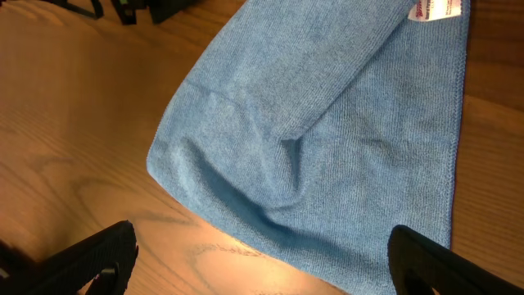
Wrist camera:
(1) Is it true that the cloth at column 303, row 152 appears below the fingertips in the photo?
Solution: no
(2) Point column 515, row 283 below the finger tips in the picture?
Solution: yes
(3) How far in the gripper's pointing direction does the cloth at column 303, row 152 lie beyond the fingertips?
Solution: ~153 mm
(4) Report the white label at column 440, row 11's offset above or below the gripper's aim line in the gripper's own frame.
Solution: up 81 mm
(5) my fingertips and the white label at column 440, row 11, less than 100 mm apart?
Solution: no
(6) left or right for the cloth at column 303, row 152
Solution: right
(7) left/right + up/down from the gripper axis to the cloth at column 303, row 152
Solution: right 40 mm; down 37 mm
